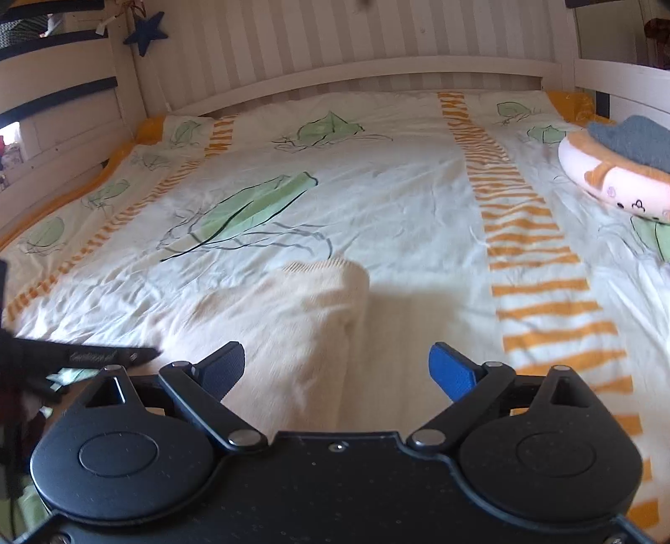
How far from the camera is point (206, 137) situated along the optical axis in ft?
3.541

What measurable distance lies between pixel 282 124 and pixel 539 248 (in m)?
1.005

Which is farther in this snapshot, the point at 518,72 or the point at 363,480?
the point at 518,72

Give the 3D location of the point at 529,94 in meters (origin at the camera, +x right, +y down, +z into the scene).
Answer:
(0.696, -0.654, 0.844)

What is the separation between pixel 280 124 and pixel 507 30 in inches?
39.64

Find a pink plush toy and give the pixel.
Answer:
(607,184)

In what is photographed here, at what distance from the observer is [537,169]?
473 millimetres

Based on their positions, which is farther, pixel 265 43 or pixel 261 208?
pixel 265 43

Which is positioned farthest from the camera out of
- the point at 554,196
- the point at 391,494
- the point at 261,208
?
the point at 261,208

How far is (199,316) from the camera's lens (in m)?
0.245

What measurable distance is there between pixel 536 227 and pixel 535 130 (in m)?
0.590

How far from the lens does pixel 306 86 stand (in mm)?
1076

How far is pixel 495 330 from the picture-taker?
212 millimetres

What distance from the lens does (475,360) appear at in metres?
0.195

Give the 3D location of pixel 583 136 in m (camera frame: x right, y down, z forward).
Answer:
(0.442, -0.248, 0.394)

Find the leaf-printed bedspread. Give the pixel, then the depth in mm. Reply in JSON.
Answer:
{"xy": [377, 188], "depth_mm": 479}

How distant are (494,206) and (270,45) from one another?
1183 millimetres

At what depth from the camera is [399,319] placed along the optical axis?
24.2 centimetres

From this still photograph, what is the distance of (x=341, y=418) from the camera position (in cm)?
17.4

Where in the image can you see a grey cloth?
(635, 142)
